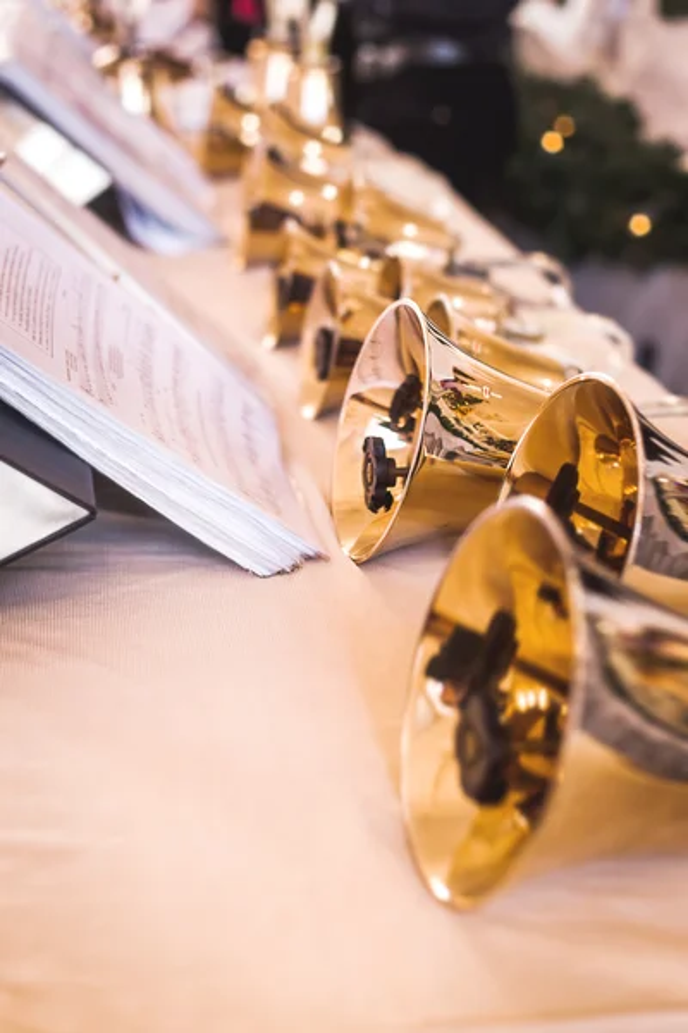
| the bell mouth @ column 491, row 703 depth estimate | 19 in. |
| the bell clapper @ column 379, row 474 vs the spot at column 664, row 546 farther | The bell clapper @ column 379, row 474. |
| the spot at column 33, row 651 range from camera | 21 in. |
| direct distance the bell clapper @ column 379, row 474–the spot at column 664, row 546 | 5 in. |
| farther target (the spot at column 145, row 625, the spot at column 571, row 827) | The spot at column 145, row 625. |
